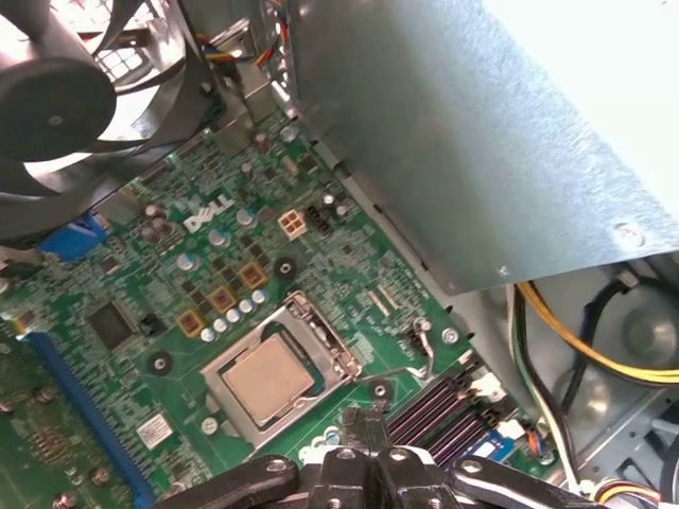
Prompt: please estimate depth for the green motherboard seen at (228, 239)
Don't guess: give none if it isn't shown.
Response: Depth: 8.3in.

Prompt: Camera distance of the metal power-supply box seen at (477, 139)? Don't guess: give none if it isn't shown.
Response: The depth is 4.3in.

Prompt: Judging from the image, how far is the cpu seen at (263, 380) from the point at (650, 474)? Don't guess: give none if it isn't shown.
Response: Just about 7.7in.

